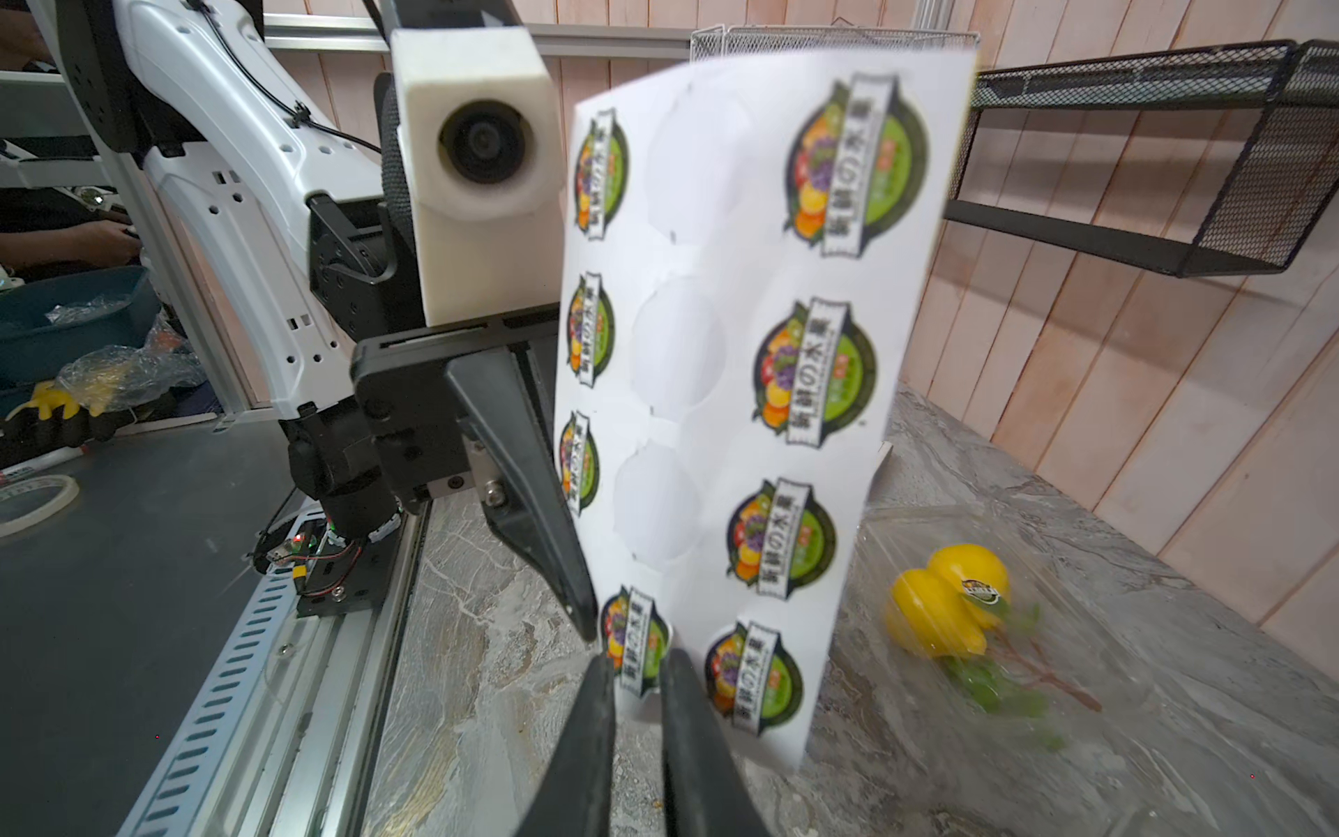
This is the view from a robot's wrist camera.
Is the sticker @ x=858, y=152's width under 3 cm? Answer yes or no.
yes
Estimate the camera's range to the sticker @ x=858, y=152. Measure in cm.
approx. 6.0 cm
